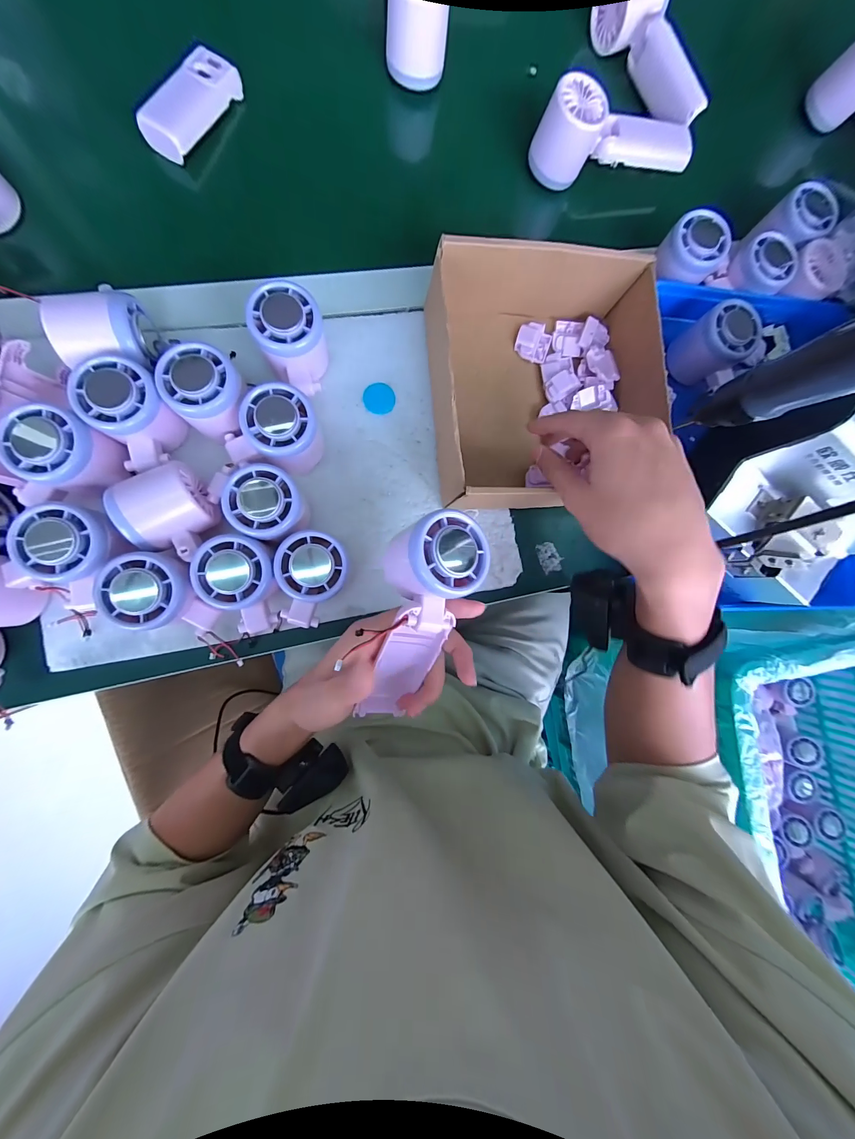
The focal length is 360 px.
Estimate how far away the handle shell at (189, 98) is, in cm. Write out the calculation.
Opposite edges: (230, 62), (151, 148)
Real size ≈ 10.5 cm
Size in pixels = √((230 - 151)² + (148 - 62)²) = 117 px
Depth = focal length · real size / size in pixels = 360 · 10.5 / 117 = 32.3 cm
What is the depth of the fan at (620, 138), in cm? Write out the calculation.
Opposite edges: (528, 148), (692, 147)
Real size ≈ 16.5 cm
Size in pixels = √((692 - 528)² + (148 - 147)²) = 164 px
Depth = focal length · real size / size in pixels = 360 · 16.5 / 164 = 36.2 cm
